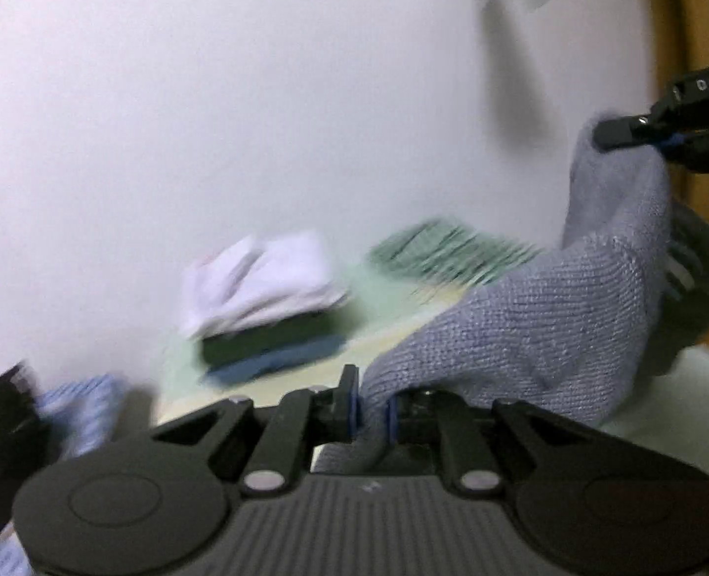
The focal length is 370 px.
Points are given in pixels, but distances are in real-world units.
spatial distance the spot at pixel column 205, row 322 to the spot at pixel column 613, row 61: 140 cm.
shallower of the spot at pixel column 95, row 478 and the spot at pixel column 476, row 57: The spot at pixel column 95, row 478.
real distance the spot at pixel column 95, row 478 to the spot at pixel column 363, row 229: 73 cm.
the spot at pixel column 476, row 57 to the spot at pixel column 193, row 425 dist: 88 cm.
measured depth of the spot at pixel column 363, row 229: 76 cm.
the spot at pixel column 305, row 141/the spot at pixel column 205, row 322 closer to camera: The spot at pixel column 205, row 322.
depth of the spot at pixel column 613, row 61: 84 cm.
